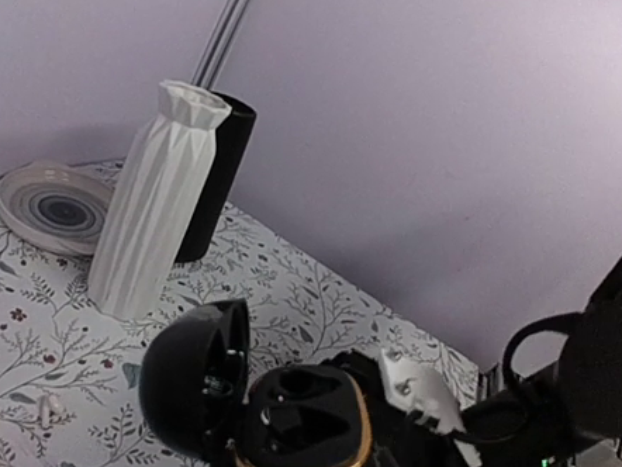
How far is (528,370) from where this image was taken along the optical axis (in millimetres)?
778

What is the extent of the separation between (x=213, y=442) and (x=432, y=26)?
761 millimetres

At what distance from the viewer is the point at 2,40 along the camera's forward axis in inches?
17.72

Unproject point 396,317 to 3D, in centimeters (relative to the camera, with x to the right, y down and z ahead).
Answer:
(14.0, 13.7, 77.2)

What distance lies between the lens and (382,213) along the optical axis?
2.653ft

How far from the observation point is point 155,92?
77.8cm

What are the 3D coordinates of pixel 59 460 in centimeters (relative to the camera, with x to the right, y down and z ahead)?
(-18.8, 17.2, 30.0)

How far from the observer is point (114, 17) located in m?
0.591

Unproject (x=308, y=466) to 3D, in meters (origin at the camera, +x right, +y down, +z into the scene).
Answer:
(0.000, 0.036, 0.069)

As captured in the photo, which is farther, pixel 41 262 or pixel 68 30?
pixel 68 30

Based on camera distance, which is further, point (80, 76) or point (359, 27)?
point (359, 27)

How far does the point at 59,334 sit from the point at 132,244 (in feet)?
0.374

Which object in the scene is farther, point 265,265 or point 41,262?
point 265,265

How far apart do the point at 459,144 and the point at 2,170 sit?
2.251 ft

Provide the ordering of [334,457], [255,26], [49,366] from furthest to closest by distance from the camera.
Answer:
[255,26]
[49,366]
[334,457]

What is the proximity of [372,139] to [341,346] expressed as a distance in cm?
35.3

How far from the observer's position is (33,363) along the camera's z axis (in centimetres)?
36.1

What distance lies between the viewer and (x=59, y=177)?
59.8 cm

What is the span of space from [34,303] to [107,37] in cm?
39.5

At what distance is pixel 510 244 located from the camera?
2.428 feet

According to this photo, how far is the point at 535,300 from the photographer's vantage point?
0.742 m

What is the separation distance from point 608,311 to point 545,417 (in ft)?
0.271

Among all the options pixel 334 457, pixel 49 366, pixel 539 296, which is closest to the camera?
pixel 334 457
